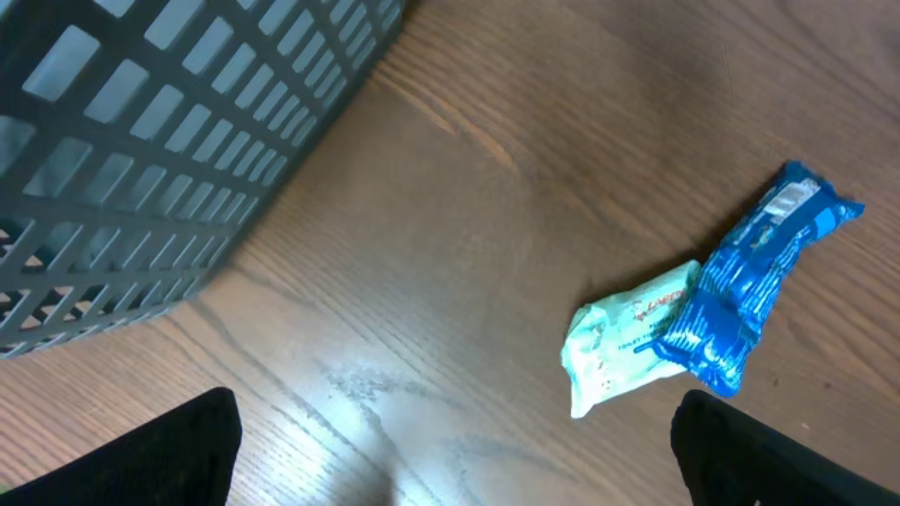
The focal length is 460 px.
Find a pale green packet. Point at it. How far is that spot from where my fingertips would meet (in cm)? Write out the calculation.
Where the fingertips would meet: at (448, 415), depth ≈ 9.5 cm
Pale green packet: at (611, 364), depth ≈ 32.6 cm
Ahead = object depth - fingertip depth = 32.6 - 9.5 = 23.1 cm
Right of the fingertips ≈ 11.4 cm
Down from the fingertips ≈ 4.5 cm
Straight-line distance = sqrt(ahead^2 + right^2 + down^2) = sqrt(23.1^2 + 11.4^2 + 4.5^2) = 26.1 cm
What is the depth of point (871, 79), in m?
0.36
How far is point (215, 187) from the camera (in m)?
0.27
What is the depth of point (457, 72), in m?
0.38
